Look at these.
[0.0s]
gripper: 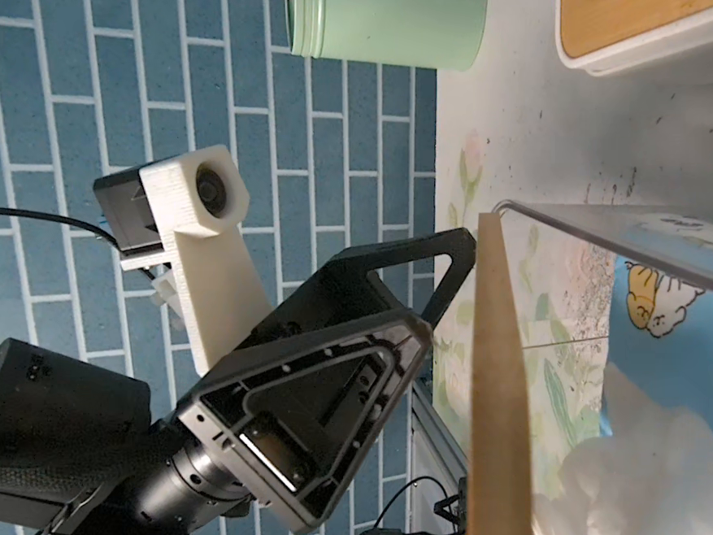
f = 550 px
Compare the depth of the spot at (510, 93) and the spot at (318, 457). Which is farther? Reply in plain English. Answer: the spot at (510, 93)
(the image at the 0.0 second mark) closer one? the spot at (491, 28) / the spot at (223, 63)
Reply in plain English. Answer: The spot at (491, 28) is nearer the lens.
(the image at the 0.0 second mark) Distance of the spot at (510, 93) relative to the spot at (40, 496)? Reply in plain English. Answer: They're about 0.369 meters apart.
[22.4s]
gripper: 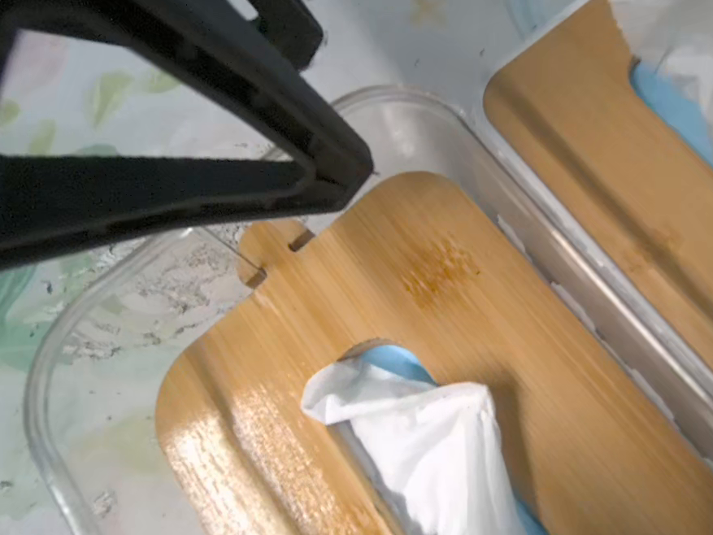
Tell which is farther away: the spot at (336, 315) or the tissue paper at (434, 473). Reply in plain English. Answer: It's the spot at (336, 315).
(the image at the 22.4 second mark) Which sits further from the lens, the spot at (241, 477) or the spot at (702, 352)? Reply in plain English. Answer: The spot at (241, 477) is the farther one.
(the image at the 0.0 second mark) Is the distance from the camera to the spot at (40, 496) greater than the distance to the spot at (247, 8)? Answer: Nope
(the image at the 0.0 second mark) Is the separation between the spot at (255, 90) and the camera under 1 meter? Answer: Yep
